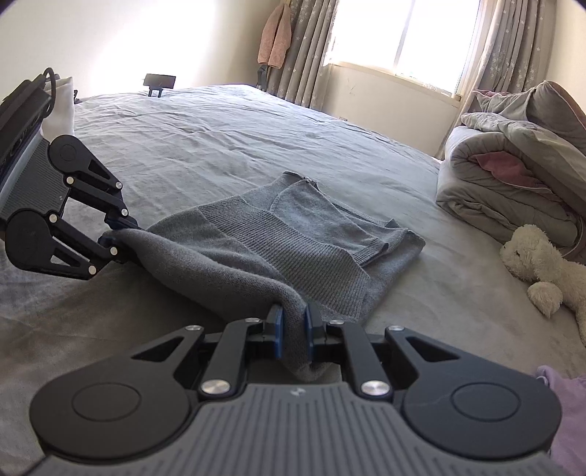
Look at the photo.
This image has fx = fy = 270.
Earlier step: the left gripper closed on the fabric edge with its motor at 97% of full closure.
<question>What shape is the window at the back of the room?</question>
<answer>The window is rectangular.</answer>
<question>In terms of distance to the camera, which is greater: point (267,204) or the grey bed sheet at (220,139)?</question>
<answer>grey bed sheet at (220,139)</answer>
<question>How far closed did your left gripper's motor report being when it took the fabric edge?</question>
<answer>97% of full closure</answer>
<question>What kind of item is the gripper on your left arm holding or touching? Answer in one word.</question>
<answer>Cloth</answer>
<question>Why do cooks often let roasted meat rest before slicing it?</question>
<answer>Resting helps the meat keep more of its juices when it is cut.</answer>
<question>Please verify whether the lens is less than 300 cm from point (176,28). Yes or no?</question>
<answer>yes</answer>
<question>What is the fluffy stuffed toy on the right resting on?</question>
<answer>The fluffy stuffed toy is resting on the bed.</answer>
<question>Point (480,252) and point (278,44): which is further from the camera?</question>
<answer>point (278,44)</answer>
